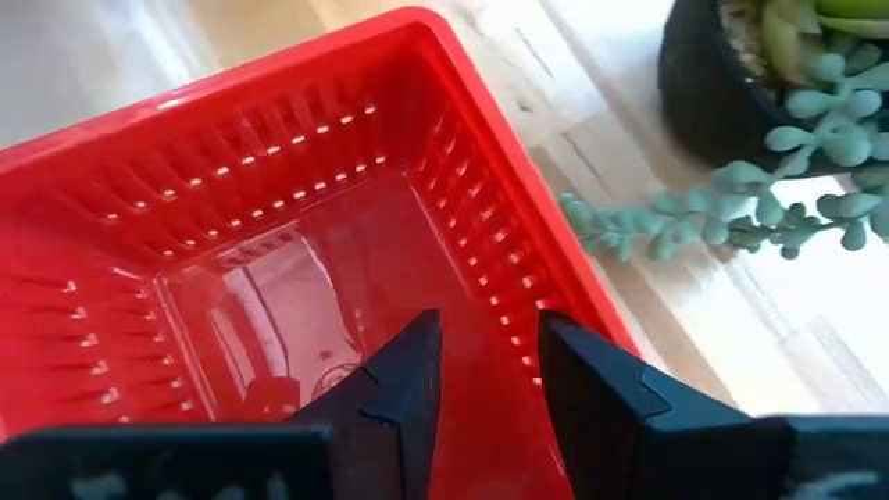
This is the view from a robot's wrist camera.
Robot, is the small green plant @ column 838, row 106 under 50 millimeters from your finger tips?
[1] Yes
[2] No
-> [2] No
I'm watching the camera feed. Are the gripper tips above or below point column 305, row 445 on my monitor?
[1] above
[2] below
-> [1] above
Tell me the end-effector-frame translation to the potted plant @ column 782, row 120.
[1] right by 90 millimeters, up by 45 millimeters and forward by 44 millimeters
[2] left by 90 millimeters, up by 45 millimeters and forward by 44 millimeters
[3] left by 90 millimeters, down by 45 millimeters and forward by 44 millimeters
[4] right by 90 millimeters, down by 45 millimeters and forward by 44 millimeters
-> [1] right by 90 millimeters, up by 45 millimeters and forward by 44 millimeters
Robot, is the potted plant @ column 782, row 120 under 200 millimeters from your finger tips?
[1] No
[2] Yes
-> [2] Yes
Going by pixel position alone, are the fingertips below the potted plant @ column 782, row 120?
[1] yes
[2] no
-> [1] yes
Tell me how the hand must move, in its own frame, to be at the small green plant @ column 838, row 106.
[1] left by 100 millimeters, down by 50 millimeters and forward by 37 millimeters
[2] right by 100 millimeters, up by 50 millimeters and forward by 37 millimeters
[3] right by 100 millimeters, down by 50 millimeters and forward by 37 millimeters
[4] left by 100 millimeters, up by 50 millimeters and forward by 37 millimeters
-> [2] right by 100 millimeters, up by 50 millimeters and forward by 37 millimeters
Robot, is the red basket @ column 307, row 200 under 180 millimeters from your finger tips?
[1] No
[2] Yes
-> [2] Yes
